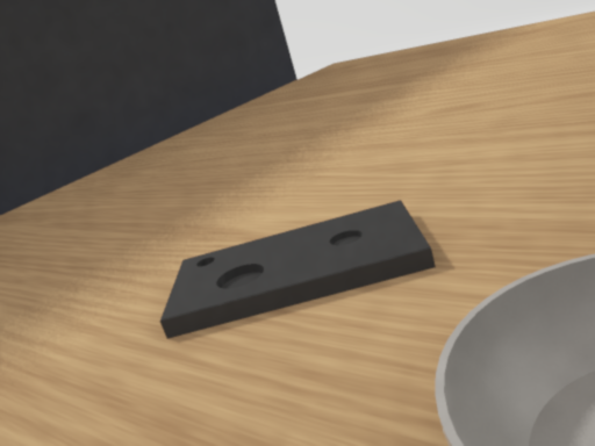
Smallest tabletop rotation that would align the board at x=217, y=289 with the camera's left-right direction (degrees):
2
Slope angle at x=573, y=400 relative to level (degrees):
0
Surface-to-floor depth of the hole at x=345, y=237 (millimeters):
3
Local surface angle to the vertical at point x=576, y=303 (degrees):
25
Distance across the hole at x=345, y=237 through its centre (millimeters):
15
